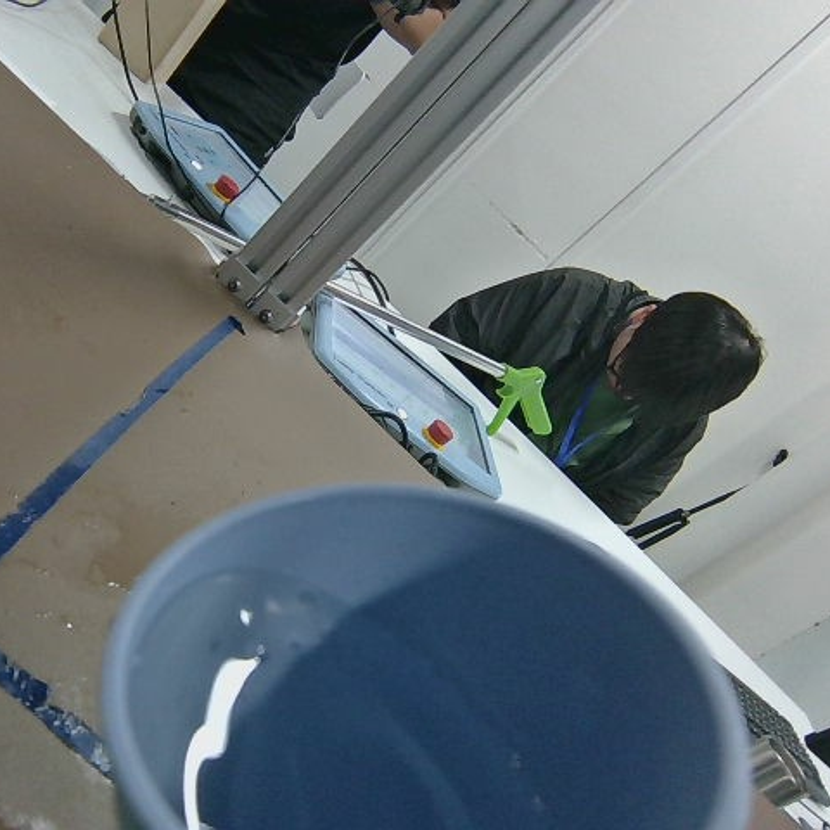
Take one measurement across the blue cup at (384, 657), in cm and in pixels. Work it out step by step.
Physical span ≈ 11.9 cm
Opposite edges: (106, 657), (709, 657)
Span in pixels = 709 - 106 = 603 px
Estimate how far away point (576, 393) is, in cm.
147.5
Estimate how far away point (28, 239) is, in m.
0.455
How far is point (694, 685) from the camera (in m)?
0.159
